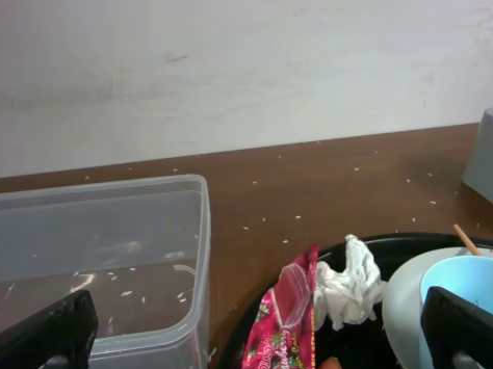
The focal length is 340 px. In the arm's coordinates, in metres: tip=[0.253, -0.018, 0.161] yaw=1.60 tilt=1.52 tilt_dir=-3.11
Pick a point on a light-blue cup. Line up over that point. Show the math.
Light-blue cup: pixel (491, 282)
Where the gripper would land: below the image
Offset right in the image ≈ 0.141 m
Offset up in the image ≈ 0.089 m
Image right, in the arm's axes = (cos(yaw), sin(yaw)) = (cos(1.60), sin(1.60)) = (-0.029, 1.000)
Image up, in the arm's axes = (-sin(yaw), cos(yaw)) = (-1.000, -0.029)
Move = offset right · image right + offset up · image up = 0.141 · (-0.029, 1.000) + 0.089 · (-1.000, -0.029) = (-0.093, 0.138) m
Target = tip + move = (0.253, -0.018) + (-0.093, 0.138) = (0.160, 0.120) m
Distance to move = √((-0.093)² + 0.138²) = 0.166 m
Lined up before moving (within 0.02 m)? 0.166 ≥ 0.02, so no
